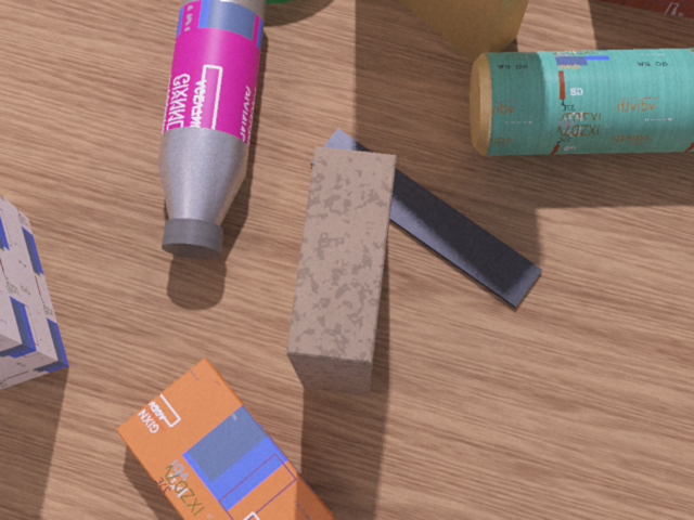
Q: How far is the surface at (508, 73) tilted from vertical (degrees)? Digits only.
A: 78
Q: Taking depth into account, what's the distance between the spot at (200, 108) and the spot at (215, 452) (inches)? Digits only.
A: 7
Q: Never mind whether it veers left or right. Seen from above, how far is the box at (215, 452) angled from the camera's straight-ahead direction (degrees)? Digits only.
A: 37
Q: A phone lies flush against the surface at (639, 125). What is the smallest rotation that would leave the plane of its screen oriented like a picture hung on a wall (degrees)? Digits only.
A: 40
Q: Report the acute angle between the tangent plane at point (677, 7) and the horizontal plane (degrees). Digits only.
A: 90
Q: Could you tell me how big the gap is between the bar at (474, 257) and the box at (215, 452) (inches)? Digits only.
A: 5
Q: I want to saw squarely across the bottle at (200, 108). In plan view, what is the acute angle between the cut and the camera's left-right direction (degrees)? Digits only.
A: 8
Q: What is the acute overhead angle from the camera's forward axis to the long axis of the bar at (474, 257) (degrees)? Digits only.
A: 50
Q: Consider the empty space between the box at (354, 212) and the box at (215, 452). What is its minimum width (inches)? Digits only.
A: 1
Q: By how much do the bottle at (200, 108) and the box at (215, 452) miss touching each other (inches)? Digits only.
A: 2
